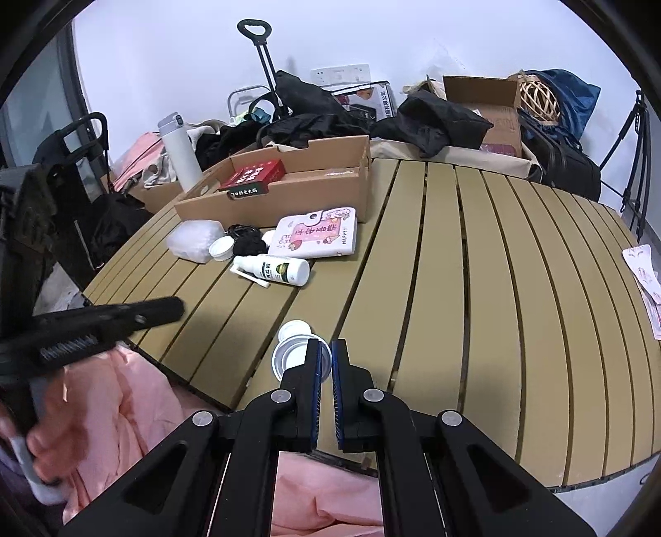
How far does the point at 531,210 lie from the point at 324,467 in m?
0.45

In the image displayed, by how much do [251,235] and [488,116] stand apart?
65.1cm

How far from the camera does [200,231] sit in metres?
0.34

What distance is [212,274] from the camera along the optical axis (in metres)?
0.32

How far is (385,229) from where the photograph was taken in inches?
12.66

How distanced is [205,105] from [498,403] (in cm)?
160.0

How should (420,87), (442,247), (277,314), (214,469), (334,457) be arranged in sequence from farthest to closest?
(420,87)
(442,247)
(277,314)
(334,457)
(214,469)

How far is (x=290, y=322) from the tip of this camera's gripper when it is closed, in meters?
0.11

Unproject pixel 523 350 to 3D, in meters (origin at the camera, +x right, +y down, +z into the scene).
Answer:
(0.179, 0.063, 0.172)

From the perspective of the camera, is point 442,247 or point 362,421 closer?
point 362,421

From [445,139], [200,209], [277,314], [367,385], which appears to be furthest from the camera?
[445,139]

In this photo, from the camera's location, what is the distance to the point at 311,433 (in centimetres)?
6.3

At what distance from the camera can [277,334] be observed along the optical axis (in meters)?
0.24

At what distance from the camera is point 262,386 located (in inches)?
7.92

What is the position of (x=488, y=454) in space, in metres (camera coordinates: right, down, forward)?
(0.042, 0.044, 0.043)

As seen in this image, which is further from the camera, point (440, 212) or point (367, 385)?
point (440, 212)

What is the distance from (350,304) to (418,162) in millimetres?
386

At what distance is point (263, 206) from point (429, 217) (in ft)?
0.77

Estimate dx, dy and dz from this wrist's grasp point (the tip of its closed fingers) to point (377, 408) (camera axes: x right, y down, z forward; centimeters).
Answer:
(1.4, 0.1, -6.2)

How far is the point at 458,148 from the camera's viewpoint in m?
0.44

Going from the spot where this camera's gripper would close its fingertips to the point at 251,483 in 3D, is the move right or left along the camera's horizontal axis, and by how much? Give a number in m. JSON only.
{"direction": "left", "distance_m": 0.017}

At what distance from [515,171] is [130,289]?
80.5cm

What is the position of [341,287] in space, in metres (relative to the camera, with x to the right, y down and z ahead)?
(0.016, 0.007, 0.264)

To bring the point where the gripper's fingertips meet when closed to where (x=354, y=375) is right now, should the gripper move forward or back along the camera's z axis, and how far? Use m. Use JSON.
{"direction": "back", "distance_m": 0.043}

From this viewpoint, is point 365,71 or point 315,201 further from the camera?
point 365,71

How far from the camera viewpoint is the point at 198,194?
1.379 feet

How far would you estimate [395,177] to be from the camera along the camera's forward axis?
17.27 inches
